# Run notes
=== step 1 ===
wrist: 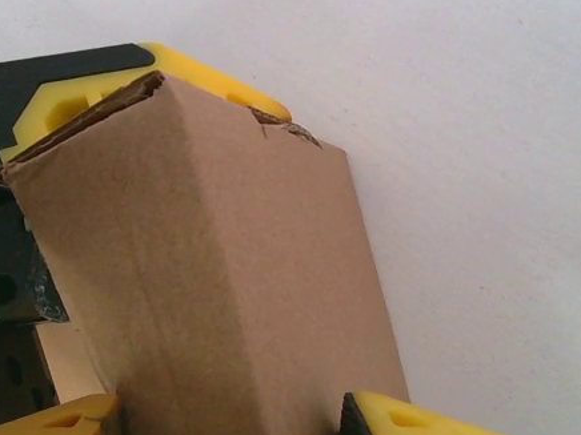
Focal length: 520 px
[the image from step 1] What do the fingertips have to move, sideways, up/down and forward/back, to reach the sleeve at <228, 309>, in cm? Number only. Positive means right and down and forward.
(-0.1, -2.8, -0.4)
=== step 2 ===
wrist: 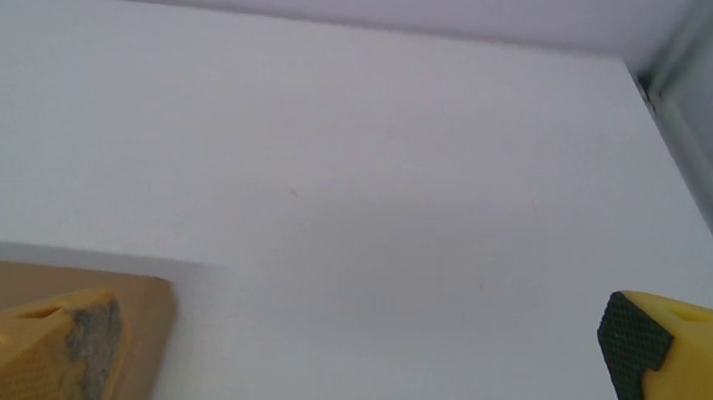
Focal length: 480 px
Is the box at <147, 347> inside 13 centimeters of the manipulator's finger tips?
no
